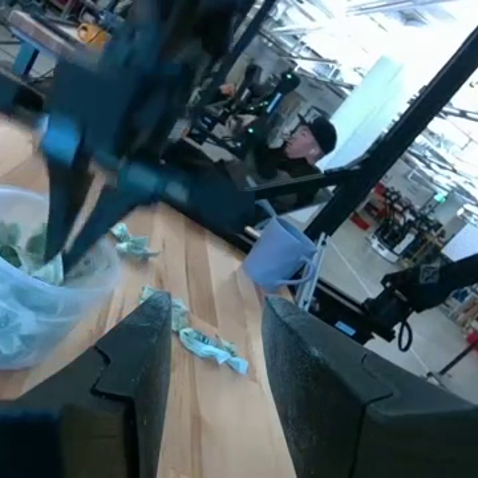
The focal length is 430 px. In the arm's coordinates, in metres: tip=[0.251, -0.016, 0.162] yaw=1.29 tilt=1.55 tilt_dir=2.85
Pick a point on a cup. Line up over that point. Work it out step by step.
Cup: pixel (8, 292)
Going straight down, the gripper lands: below the picture
Offset right in the picture ~ -0.060 m
Offset up in the picture ~ 0.123 m
Picture right, in the arm's axes = (cos(yaw), sin(yaw)) = (cos(1.29), sin(1.29)) = (0.277, 0.961)
Picture up, in the arm's axes = (-sin(yaw), cos(yaw)) = (-0.961, 0.277)
Move = offset right * picture right + offset up * picture up = -0.060 * (0.277, 0.961) + 0.123 * (-0.961, 0.277) = (-0.135, -0.024) m
Goal = tip + move = (0.251, -0.016) + (-0.135, -0.024) = (0.116, -0.040) m
Distance to move = sqrt((-0.135)**2 + (-0.024)**2) = 0.137 m
Lined up to begin with (within 0.02 m)? 0.137 >= 0.02, so no
